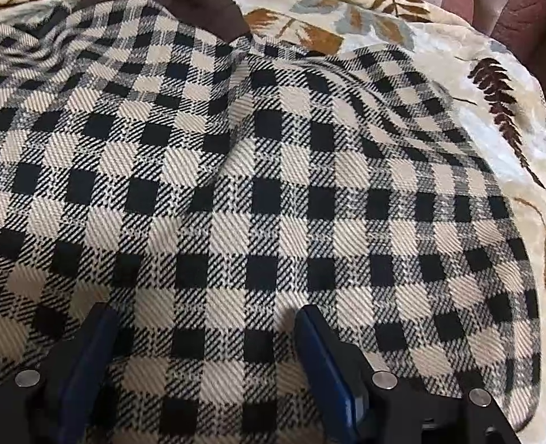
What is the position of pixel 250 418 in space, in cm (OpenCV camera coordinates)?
(-0.5, 6.1, 9.7)

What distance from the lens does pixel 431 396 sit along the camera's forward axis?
7.7 cm

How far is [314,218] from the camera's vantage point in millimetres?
134

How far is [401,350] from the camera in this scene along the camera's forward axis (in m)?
0.123

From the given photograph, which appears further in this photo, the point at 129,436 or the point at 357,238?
the point at 357,238

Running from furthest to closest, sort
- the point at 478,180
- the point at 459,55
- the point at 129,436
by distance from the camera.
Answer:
the point at 459,55
the point at 478,180
the point at 129,436

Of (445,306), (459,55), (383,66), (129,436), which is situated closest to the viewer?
(129,436)

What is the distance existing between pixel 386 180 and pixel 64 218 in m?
0.135

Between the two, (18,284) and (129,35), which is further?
(129,35)

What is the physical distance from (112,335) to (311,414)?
67 millimetres

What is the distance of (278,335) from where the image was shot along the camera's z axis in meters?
0.113

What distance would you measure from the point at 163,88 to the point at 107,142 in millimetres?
48

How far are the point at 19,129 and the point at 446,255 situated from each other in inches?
7.89

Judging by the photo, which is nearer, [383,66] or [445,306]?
[445,306]

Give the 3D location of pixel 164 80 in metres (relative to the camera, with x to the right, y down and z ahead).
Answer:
(-0.054, -0.073, 0.163)

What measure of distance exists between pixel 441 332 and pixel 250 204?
94 millimetres

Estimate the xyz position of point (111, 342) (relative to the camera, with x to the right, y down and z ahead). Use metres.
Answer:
(-0.047, 0.037, 0.093)

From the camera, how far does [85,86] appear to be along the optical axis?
0.450 ft

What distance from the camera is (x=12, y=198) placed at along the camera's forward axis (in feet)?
0.359

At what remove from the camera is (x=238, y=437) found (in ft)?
0.305

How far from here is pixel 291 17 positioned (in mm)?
330

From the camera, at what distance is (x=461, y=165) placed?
0.552 feet

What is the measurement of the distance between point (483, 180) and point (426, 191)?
4.5 centimetres
